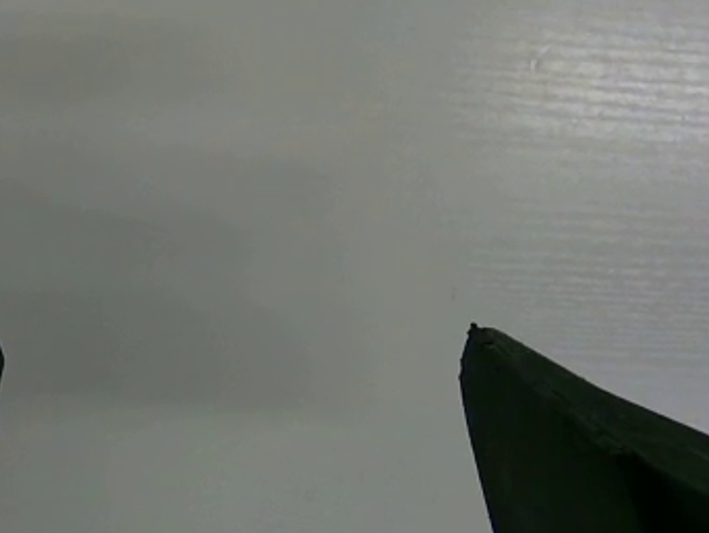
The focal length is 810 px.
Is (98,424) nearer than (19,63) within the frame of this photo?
No

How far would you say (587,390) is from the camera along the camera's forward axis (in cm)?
11.1

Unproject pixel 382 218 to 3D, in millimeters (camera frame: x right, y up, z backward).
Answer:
(9, 16, -281)

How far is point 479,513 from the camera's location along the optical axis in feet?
0.994

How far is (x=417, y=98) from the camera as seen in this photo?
0.273m

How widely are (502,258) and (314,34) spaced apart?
0.324ft

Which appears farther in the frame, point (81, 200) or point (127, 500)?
point (127, 500)

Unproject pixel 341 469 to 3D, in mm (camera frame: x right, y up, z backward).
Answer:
(-6, -74, -300)

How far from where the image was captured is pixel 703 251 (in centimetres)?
28.3

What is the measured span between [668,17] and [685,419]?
0.136 meters

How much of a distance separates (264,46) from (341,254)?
75 mm

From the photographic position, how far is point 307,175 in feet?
0.914

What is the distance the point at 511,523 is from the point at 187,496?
0.203 meters

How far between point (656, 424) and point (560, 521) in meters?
0.017

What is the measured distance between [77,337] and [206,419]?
5.6 cm

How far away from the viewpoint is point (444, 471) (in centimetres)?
30.0

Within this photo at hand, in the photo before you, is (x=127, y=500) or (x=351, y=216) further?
(x=127, y=500)

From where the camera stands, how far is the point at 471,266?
0.934 feet

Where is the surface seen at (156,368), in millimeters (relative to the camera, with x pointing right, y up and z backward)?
(-73, -37, -293)

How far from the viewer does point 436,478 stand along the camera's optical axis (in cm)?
30.1

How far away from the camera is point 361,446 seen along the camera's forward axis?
0.298 metres
